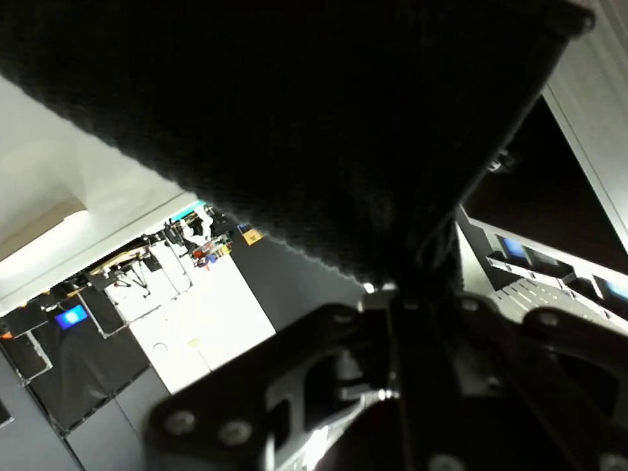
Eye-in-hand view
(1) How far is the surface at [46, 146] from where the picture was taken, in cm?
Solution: 156.1 cm
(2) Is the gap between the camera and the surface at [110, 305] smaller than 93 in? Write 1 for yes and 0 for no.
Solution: 0
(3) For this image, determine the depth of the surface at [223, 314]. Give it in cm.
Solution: 553.6 cm
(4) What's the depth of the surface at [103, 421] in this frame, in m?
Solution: 4.942 m
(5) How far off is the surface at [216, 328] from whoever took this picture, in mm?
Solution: 5529 mm
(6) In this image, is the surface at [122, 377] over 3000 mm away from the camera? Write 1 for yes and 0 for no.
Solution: 1
